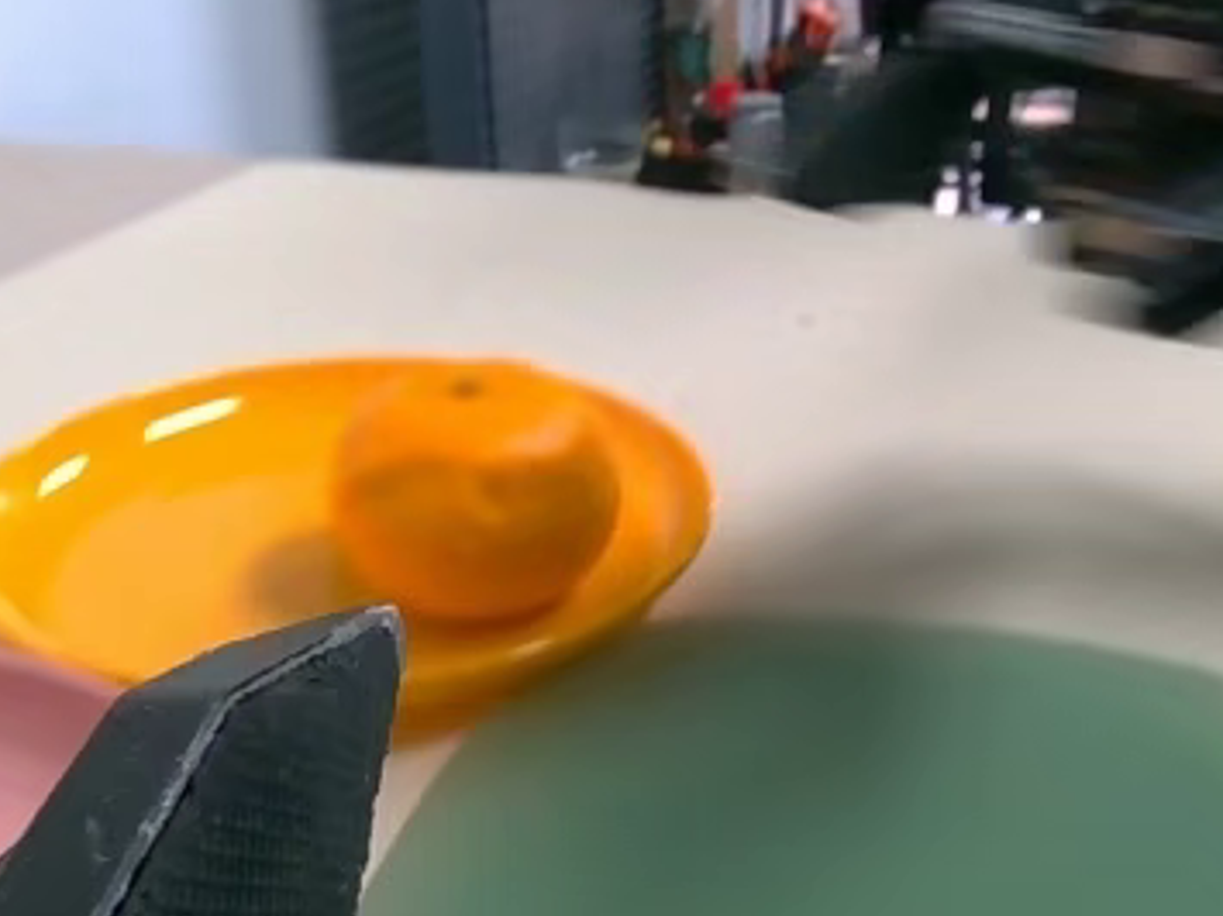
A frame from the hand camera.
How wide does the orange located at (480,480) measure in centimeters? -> About 6.9 cm, judging by the image.
